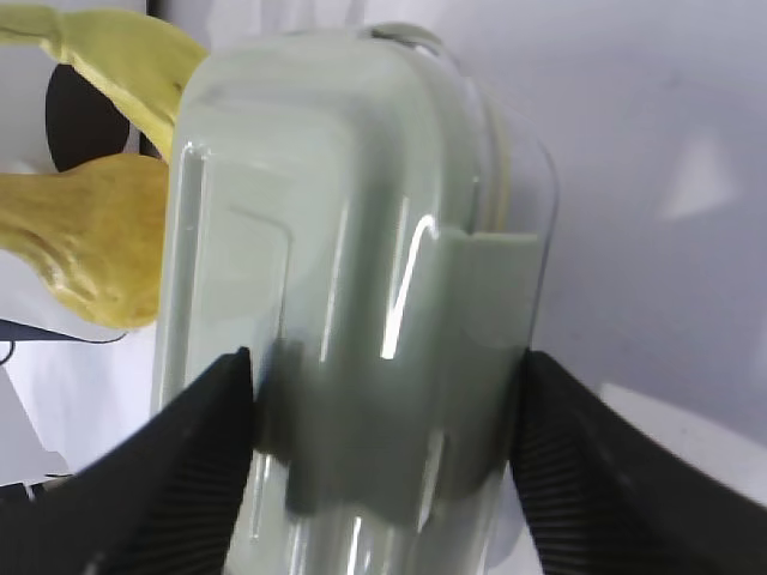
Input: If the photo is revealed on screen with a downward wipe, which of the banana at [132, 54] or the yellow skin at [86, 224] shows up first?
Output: The banana.
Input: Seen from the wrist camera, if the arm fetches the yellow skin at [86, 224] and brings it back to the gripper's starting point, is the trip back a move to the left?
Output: No.
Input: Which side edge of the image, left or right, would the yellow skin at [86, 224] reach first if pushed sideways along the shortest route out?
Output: Left.
